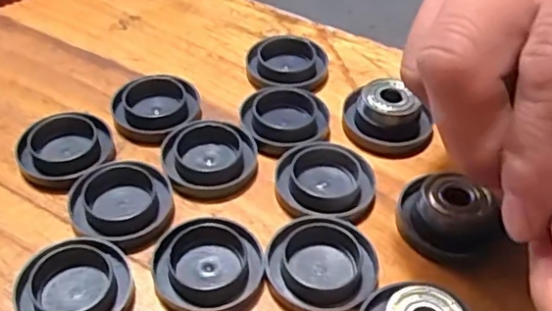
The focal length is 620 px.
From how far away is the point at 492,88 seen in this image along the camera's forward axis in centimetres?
14.3

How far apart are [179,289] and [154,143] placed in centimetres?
6.2

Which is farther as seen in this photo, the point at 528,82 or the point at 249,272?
the point at 249,272

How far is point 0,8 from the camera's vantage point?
0.932ft

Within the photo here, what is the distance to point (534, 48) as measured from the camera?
5.26 inches

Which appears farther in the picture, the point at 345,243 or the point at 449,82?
the point at 345,243

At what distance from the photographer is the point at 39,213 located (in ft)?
0.66

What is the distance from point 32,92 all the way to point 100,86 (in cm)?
2.7

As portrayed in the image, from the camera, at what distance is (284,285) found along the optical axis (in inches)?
7.20

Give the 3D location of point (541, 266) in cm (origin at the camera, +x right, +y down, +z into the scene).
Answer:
(6.1, 2.6, 14.7)

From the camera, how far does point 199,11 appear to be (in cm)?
28.7

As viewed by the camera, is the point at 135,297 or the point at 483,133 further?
the point at 135,297

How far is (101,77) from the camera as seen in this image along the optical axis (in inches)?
9.86

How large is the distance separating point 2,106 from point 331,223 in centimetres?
13.6

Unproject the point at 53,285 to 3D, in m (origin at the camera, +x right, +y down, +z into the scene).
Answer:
(-0.066, 0.038, 0.179)

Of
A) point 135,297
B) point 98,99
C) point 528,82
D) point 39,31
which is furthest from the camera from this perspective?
point 39,31

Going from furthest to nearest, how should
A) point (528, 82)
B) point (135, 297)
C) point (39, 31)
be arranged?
point (39, 31) > point (135, 297) > point (528, 82)

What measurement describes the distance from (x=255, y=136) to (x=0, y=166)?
9.1cm

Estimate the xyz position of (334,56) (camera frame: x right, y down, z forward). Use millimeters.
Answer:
(25, -42, 265)

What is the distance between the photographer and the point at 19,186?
20.7 cm

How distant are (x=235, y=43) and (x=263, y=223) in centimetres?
10.0

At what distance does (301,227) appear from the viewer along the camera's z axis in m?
0.19

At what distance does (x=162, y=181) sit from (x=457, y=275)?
9.9cm
